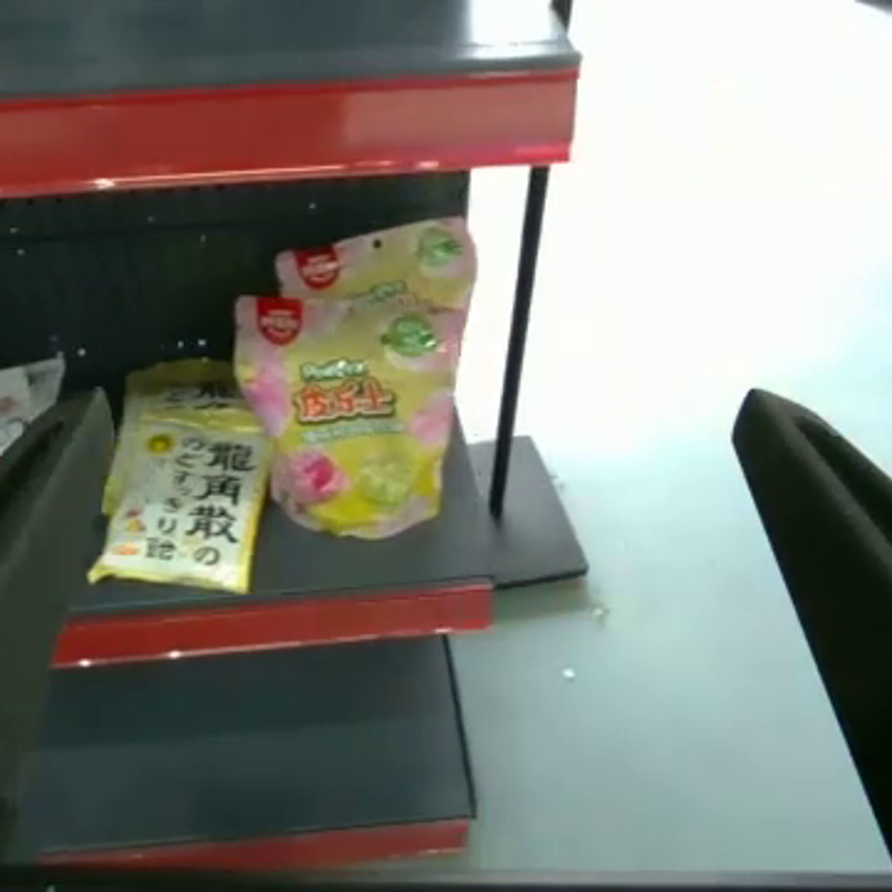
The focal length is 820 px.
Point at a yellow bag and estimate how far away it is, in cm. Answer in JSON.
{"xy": [182, 484], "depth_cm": 71.0}
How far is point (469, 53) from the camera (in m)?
0.36
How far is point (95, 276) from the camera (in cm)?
76.4
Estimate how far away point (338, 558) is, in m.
0.69
